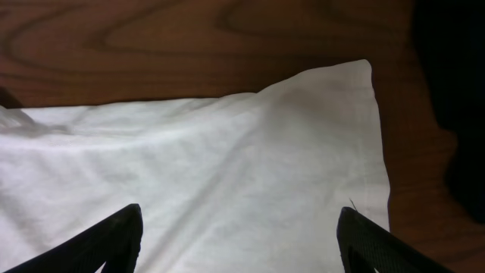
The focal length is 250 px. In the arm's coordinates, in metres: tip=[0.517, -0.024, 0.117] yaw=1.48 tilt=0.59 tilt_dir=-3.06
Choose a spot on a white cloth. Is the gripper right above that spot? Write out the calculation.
White cloth: pixel (241, 167)
Where the gripper would land: (256, 196)
Error right in the image ≈ -0.013 m
Error up in the image ≈ 0.026 m
Image right, in the arm's axes = (cos(yaw), sin(yaw)) = (cos(1.48), sin(1.48)) = (0.091, 0.996)
Image up, in the arm's axes = (-sin(yaw), cos(yaw)) = (-0.996, 0.091)
Move = error right × image right + error up × image up = -0.013 × (0.091, 0.996) + 0.026 × (-0.996, 0.091) = (-0.027, -0.011) m
Target = tip + move = (0.517, -0.024) + (-0.027, -0.011) = (0.490, -0.035) m
Length of the move = √((-0.027)² + (-0.011)²) = 0.029 m
Lined up (within 0.02 m)? 0.029 ≥ 0.02, so no
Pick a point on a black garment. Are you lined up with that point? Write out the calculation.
Black garment: pixel (449, 27)
Where the gripper would land: (256, 196)
Error right in the image ≈ 0.156 m
Error up in the image ≈ 0.137 m
Image right, in the arm's axes = (cos(yaw), sin(yaw)) = (cos(1.48), sin(1.48)) = (0.091, 0.996)
Image up, in the arm's axes = (-sin(yaw), cos(yaw)) = (-0.996, 0.091)
Move = error right × image right + error up × image up = 0.156 × (0.091, 0.996) + 0.137 × (-0.996, 0.091) = (-0.122, 0.168) m
Target = tip + move = (0.517, -0.024) + (-0.122, 0.168) = (0.395, 0.144) m
Length of the move = √((-0.122)² + 0.168²) = 0.208 m
Lined up (within 0.02 m)? 0.208 ≥ 0.02, so no
